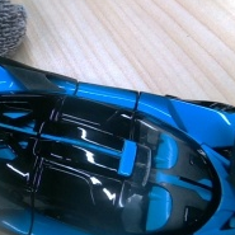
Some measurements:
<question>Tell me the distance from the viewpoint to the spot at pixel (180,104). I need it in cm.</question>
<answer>10.7</answer>
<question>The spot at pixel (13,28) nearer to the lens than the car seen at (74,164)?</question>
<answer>no</answer>
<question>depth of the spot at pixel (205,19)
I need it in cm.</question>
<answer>16.4</answer>
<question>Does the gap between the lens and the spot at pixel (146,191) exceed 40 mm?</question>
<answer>yes</answer>
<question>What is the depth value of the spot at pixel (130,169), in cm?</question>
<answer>8.6</answer>
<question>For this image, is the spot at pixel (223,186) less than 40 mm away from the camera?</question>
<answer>no</answer>
